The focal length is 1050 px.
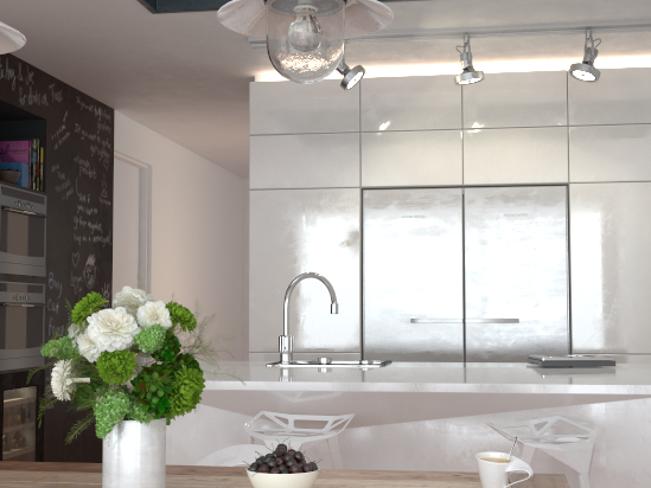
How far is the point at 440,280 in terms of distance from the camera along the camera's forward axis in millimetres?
5743

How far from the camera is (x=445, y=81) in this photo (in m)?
5.80

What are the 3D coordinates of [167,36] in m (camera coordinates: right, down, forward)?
(-0.79, -1.04, 5.24)

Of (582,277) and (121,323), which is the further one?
(582,277)

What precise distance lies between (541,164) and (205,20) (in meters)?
1.98

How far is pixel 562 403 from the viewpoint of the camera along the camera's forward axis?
3.75 meters

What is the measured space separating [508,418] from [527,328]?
1.91 m

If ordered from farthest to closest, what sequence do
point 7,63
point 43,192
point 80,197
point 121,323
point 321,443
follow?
1. point 80,197
2. point 43,192
3. point 7,63
4. point 321,443
5. point 121,323

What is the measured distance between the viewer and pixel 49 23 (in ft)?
16.4

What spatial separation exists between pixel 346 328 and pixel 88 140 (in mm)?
2139

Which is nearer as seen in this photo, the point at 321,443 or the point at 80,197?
the point at 321,443

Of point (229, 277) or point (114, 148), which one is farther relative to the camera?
point (229, 277)

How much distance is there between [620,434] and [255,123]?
9.82ft

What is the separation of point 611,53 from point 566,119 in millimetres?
412

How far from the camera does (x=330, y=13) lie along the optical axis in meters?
2.16

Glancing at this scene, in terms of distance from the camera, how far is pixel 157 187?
26.3 ft

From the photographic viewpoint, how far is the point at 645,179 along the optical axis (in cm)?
559

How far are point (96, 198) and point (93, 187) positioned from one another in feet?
0.29

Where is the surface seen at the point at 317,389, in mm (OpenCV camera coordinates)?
(-31, 535, 3869)

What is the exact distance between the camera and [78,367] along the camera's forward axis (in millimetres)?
2170

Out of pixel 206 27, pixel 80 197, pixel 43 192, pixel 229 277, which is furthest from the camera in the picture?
pixel 229 277

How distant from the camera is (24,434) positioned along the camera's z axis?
5.67 metres

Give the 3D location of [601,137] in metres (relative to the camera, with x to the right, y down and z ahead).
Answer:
(1.48, -0.57, 5.64)
